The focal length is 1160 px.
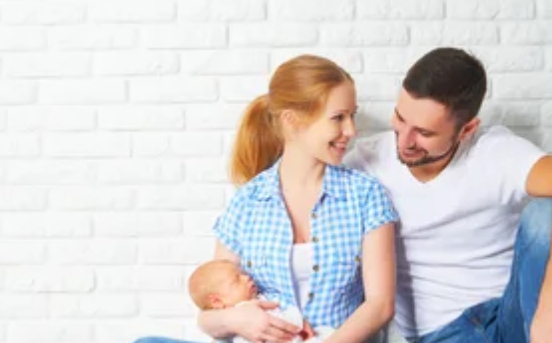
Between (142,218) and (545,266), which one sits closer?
(545,266)

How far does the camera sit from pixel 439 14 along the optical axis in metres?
3.35

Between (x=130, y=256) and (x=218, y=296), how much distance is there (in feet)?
1.40

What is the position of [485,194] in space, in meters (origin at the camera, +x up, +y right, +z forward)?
(-0.06, 0.53, 3.03)

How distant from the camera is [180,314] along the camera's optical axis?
3355 mm

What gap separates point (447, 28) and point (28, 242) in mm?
1351

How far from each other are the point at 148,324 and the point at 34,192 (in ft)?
1.67

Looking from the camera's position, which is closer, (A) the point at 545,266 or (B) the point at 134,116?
(A) the point at 545,266

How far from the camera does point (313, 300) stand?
2.99 m

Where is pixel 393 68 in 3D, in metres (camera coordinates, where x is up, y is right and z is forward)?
(0.29, 0.33, 3.35)

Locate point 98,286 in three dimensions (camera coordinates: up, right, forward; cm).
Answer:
(-33, -52, 334)

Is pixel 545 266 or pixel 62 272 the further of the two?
pixel 62 272

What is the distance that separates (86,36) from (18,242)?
63 centimetres

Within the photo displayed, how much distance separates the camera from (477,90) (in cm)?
297

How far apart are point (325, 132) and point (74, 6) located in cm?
86

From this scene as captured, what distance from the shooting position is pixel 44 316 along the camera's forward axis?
11.0 ft

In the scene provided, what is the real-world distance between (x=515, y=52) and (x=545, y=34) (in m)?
0.10

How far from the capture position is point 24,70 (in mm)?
3282

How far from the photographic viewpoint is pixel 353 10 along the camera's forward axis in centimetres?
334

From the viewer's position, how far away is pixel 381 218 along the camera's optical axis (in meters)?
2.98

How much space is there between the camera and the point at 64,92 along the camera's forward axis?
3290 mm
